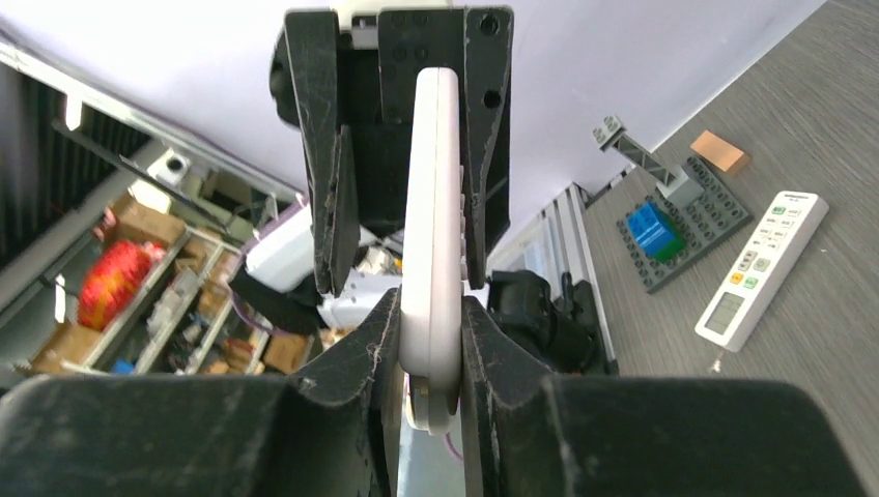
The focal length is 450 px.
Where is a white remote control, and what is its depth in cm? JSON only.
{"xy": [797, 209], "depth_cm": 37.6}
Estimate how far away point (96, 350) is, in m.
3.145
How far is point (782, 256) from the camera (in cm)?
37.1
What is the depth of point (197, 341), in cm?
353.8
